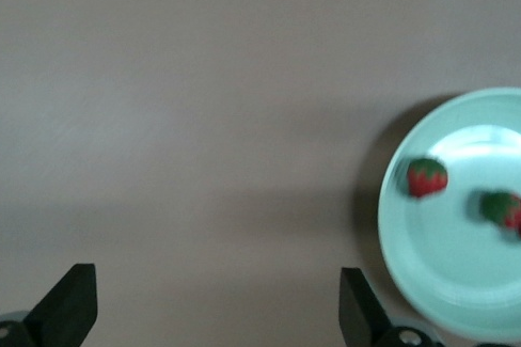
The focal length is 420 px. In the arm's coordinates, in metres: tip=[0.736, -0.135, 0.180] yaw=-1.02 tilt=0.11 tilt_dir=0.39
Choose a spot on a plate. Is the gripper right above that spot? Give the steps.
Plate: pixel (482, 215)
Where the gripper would land: (229, 212)
Offset right in the picture ~ 0.212 m
Offset up in the picture ~ -0.008 m
Picture right, in the arm's axes = (cos(yaw), sin(yaw)) = (cos(-1.02), sin(-1.02)) = (0.523, -0.852)
Picture up, in the arm's axes = (-sin(yaw), cos(yaw)) = (0.852, 0.523)
Move = offset right * picture right + offset up * picture up = 0.212 * (0.523, -0.852) + (-0.008) * (0.852, 0.523) = (0.104, -0.185) m
Target = tip + move = (0.736, -0.135) + (0.104, -0.185) = (0.840, -0.320) m
Distance to move = sqrt(0.104**2 + (-0.185)**2) = 0.212 m
Lined up (within 0.02 m)? 0.212 >= 0.02, so no
